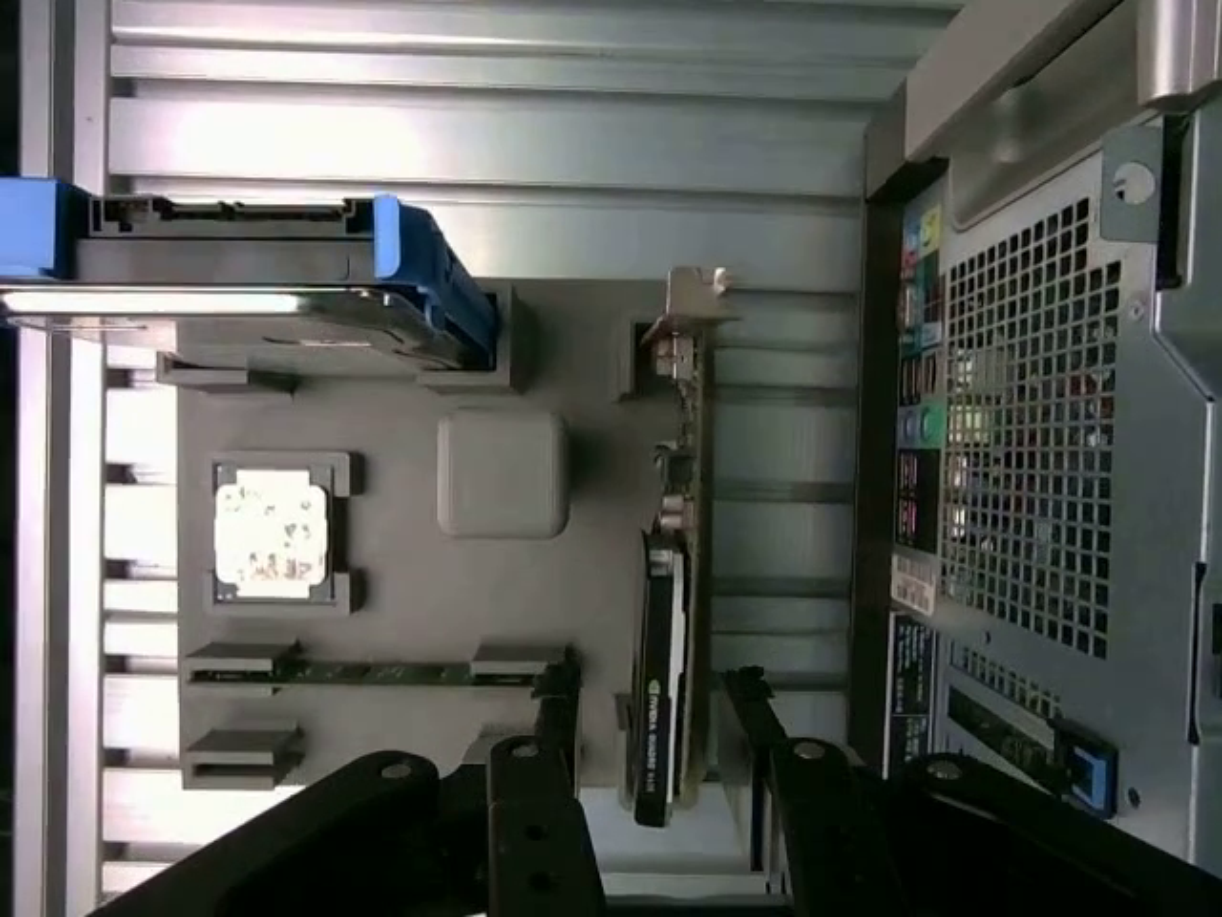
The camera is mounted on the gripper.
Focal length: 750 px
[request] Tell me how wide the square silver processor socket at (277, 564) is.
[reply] About 2.0 inches across.
